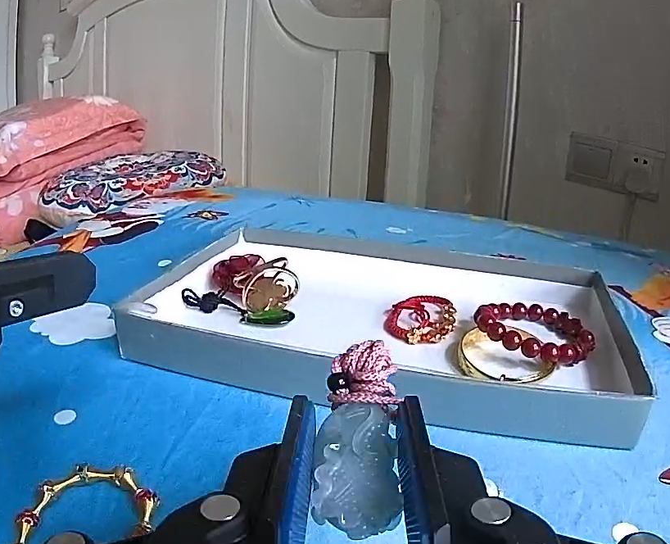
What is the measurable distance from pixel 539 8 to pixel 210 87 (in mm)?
773

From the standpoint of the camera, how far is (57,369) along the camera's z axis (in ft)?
0.879

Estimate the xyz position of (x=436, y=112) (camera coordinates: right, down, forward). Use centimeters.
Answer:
(19.2, -30.5, 92.0)

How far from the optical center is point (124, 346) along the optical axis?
27.7 cm

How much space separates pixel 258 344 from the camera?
244 mm

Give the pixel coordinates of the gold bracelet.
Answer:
[82,507]

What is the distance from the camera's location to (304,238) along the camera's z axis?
1.334 feet

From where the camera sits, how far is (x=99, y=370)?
270 mm

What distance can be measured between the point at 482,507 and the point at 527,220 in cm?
88.4

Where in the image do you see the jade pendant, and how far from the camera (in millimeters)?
(356,474), 105 millimeters

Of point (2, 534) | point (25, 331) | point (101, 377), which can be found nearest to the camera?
point (2, 534)

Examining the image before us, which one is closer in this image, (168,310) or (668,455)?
(668,455)

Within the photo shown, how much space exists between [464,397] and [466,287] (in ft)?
0.510

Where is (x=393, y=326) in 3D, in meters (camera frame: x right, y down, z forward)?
(0.037, 0.034, 0.316)

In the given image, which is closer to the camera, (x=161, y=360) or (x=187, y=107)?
(x=161, y=360)

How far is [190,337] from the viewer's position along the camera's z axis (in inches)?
10.11

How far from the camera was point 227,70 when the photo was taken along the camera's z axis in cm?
111.3

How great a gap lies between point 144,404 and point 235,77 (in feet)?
3.332

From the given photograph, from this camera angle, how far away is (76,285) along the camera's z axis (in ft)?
0.528
